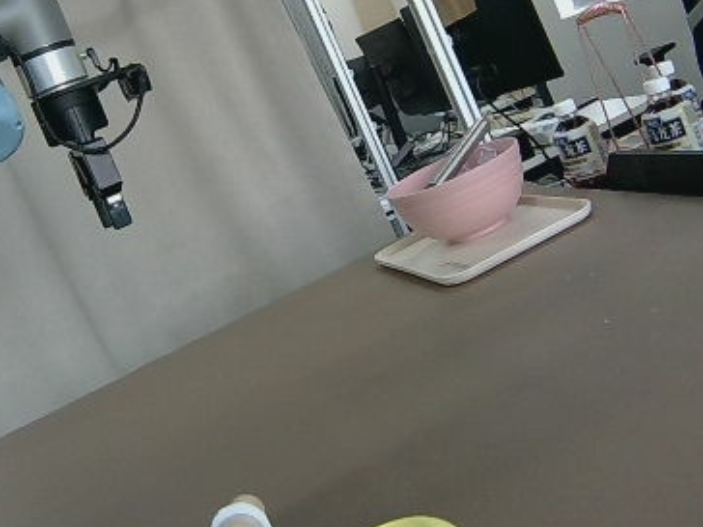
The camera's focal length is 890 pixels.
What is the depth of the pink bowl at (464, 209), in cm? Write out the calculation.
Actual size: about 16.9 cm
Opposite edges: (404, 219), (521, 175)
Size in the image = sqrt((521 - 404)^2 + (219 - 175)^2) = 125 px
Depth = focal length * actual size / size in the image = 890 * 16.9 / 125 = 120.3 cm
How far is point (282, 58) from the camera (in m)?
2.019
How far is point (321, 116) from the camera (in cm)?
202.0
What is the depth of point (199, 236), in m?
1.970
